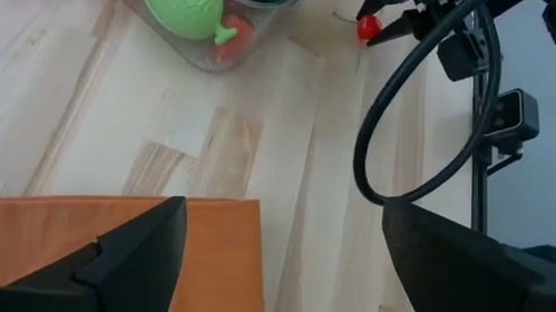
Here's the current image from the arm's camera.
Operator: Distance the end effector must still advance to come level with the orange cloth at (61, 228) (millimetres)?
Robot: 98 millimetres
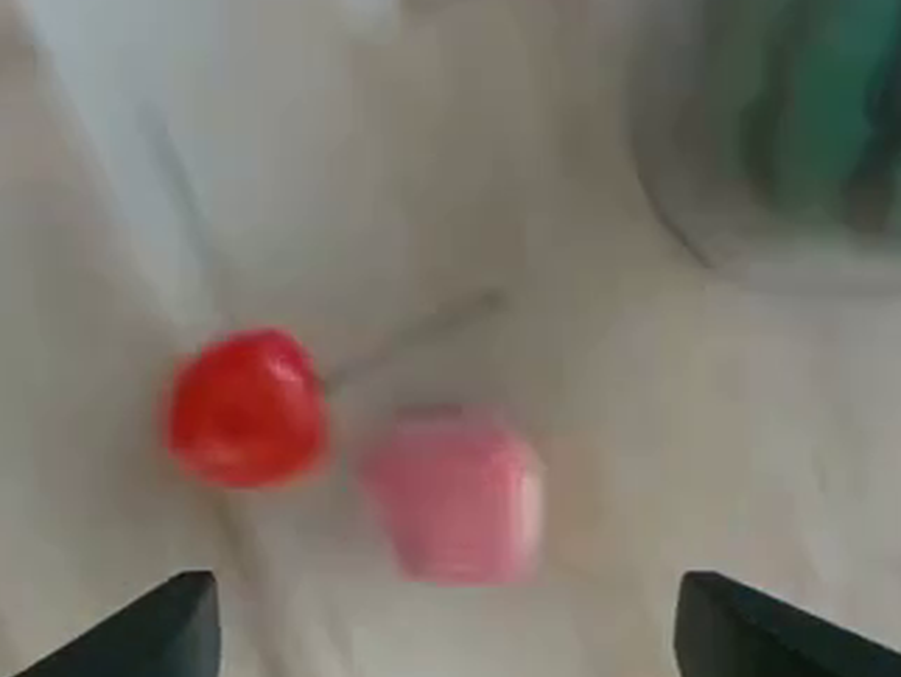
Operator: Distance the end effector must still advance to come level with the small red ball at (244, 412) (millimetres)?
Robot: 33 millimetres
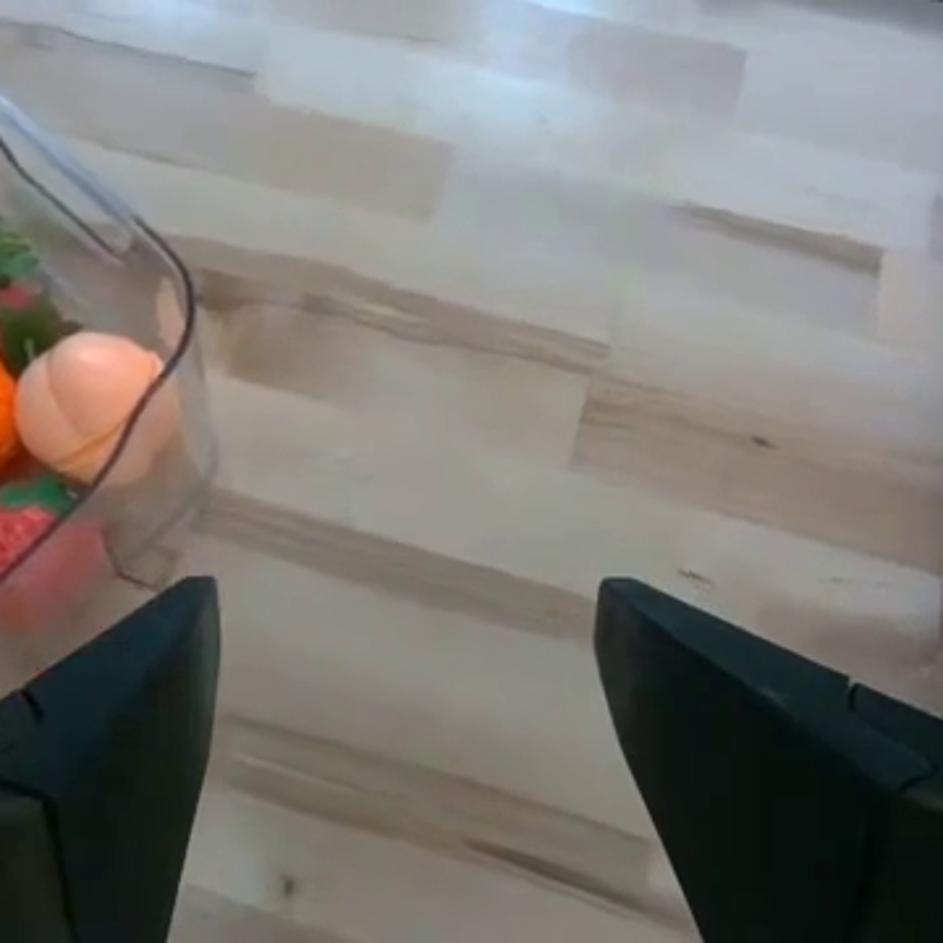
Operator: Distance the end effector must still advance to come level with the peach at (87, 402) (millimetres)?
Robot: 177 millimetres
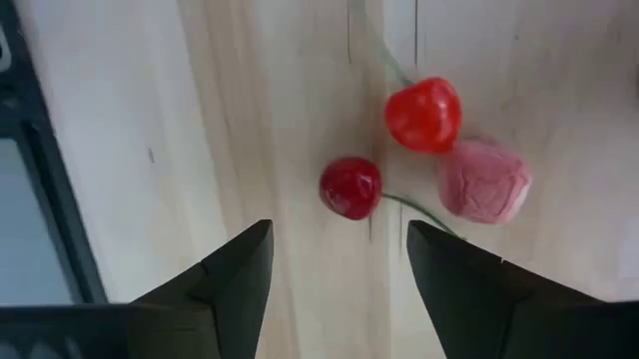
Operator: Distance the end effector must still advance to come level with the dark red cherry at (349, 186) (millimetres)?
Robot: 16 millimetres
